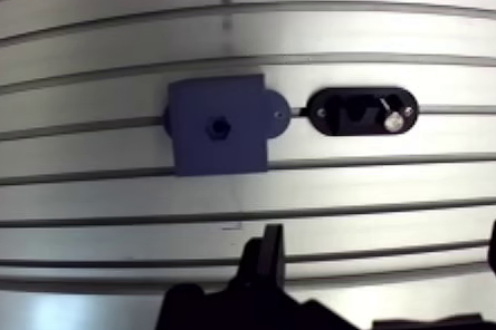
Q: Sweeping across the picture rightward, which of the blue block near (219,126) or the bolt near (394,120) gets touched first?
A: The blue block.
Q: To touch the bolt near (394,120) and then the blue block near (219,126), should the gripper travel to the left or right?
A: Left.
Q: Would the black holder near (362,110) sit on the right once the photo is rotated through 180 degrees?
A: No.
